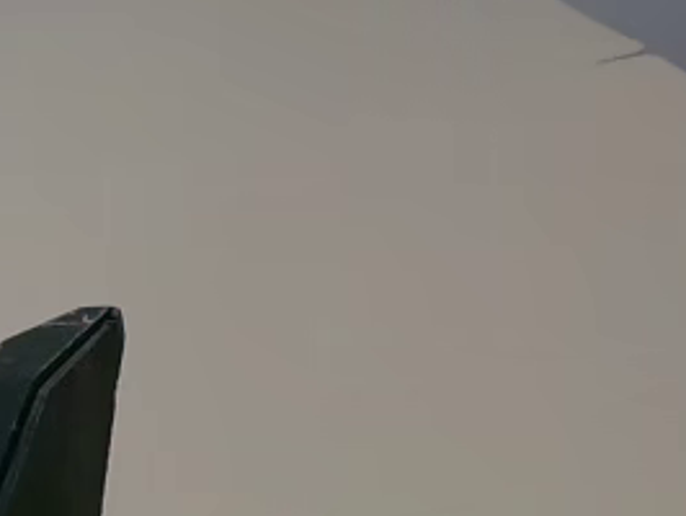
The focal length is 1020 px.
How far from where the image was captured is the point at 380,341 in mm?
293

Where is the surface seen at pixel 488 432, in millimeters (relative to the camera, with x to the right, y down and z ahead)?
(37, 44, 258)

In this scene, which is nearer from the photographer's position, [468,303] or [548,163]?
[468,303]

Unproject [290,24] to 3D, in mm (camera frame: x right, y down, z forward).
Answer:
(-27, -119, 524)

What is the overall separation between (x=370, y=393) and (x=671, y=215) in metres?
0.133

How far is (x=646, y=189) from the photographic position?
1.169ft

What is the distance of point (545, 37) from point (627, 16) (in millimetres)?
774

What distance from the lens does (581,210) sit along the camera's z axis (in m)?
0.347

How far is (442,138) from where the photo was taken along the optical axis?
401 mm

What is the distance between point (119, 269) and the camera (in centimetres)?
33.5

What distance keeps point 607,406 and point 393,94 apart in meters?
0.214

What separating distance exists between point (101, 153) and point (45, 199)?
0.039 m

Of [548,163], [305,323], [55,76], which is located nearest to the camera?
[305,323]

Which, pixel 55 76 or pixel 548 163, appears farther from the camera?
pixel 55 76

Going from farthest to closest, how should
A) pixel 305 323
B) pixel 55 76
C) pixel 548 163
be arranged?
pixel 55 76 → pixel 548 163 → pixel 305 323

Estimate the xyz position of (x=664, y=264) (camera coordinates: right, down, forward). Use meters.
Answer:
(0.100, 0.002, 0.318)

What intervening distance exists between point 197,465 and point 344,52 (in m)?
0.276

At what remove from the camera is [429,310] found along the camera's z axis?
0.304 m

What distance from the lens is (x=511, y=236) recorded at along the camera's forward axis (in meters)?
0.337

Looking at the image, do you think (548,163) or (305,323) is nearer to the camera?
(305,323)

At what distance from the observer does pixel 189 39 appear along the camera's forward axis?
1.694 ft

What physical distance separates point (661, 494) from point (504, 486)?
36 mm

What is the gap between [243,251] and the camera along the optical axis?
34.0cm
